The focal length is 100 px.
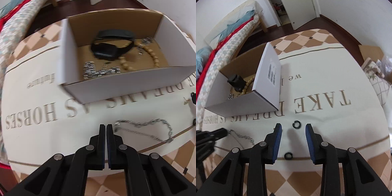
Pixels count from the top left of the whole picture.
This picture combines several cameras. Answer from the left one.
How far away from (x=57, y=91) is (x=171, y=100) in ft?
0.629

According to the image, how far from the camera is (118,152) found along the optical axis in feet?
0.236

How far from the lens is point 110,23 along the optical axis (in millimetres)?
139

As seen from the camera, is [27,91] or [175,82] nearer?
[175,82]

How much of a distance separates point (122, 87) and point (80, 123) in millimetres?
77

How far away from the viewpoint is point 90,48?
157 mm

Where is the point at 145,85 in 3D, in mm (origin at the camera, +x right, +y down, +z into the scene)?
(63, -16, 123)

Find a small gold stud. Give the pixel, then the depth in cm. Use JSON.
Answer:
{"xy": [186, 101], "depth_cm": 13.4}

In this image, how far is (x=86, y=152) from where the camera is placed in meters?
0.070

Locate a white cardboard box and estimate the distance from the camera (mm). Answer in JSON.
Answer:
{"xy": [129, 85], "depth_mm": 112}

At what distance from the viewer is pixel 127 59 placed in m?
0.164

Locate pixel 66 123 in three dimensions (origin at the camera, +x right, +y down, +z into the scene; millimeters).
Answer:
(-47, 37, 144)

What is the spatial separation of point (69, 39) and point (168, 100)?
0.180 metres

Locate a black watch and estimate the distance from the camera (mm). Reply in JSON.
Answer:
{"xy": [107, 52], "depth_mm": 157}

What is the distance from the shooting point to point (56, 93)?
15.9cm

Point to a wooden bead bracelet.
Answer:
(152, 58)

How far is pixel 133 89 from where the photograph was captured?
0.128 m

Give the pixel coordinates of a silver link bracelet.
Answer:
[99, 72]

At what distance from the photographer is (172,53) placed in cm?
13.7

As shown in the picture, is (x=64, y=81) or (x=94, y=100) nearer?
(x=64, y=81)

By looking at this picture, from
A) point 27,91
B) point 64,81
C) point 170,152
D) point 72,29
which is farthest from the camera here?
point 27,91

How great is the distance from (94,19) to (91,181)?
25.1cm

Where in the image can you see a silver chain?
(146, 129)
